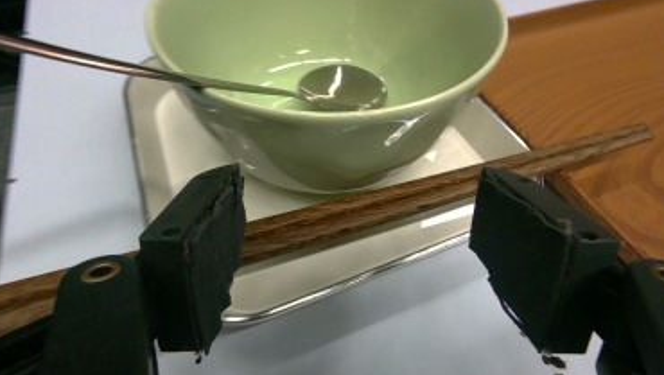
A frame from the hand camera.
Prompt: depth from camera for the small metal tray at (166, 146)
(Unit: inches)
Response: It's 7.0 in away.

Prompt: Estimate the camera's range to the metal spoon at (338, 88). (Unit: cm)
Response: Depth: 17.9 cm.

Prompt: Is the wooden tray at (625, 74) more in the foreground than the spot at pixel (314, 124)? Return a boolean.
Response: False

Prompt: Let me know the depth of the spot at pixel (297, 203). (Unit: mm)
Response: Depth: 161 mm.

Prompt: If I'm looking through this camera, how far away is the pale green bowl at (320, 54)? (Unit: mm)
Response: The camera is 194 mm from the pale green bowl at (320, 54).

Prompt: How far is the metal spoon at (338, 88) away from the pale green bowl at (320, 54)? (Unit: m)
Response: Approximately 0.028 m.

